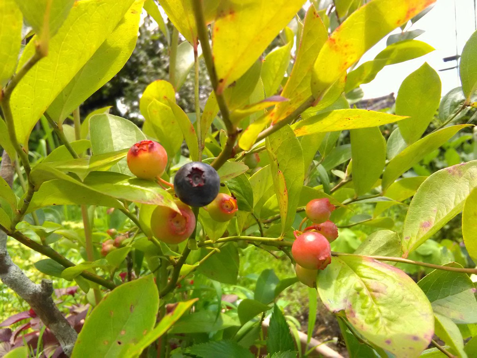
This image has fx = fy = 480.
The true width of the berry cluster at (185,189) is 3.5cm.
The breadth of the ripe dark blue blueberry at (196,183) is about 1.3cm.
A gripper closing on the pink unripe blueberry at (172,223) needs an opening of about 1.4cm.
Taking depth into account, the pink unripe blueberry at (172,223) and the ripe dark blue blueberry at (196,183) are 2.1cm apart.
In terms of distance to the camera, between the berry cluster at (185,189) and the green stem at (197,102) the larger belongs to the green stem.
